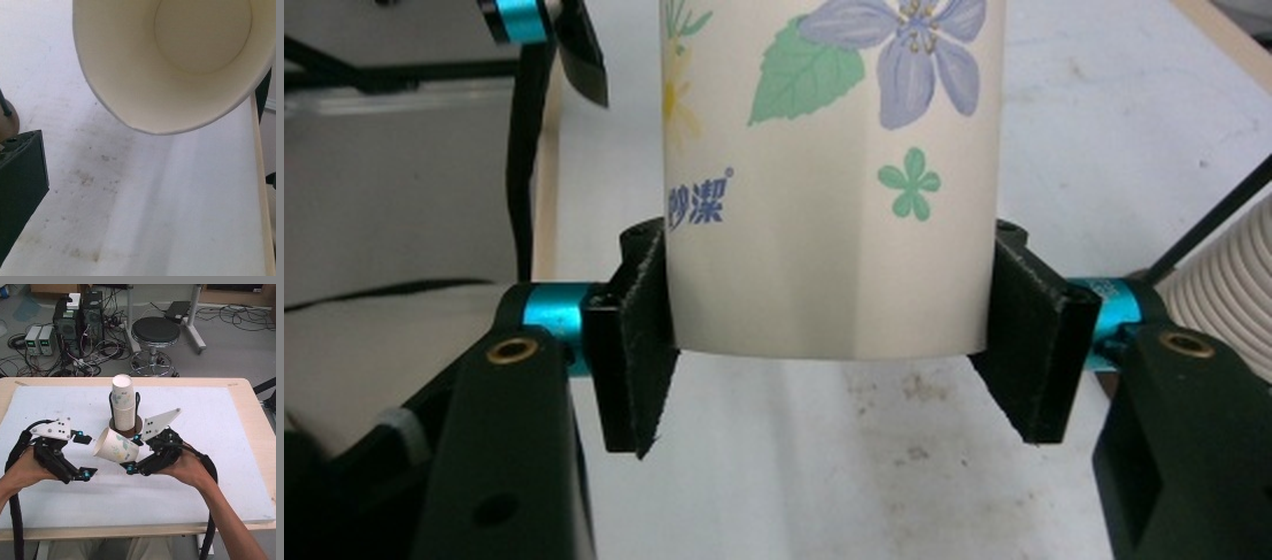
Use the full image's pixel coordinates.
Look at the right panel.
Say the depth of the point at [378, 239].
The camera sees the point at [378, 239] at a depth of 102 centimeters.

Tell me the distance from the camera to the cup wall near [832, 176].
The image puts the cup wall near [832, 176] at a depth of 7 centimeters.

Which one is deeper in the image, the point at [702, 444] or the point at [409, 236]?
When the point at [409, 236] and the point at [702, 444] are compared by camera distance, the farther is the point at [409, 236].

Check whether the distance from the camera to the point at [562, 395] is below 3.9 centimeters. Answer yes or no.
no

Tell me the distance from the viewpoint to the point at [639, 118].
Seen from the camera, the point at [639, 118] lies at a depth of 34 centimeters.

Is the point at [373, 127] less than 60 centimeters from the camera? Answer yes or no.
no

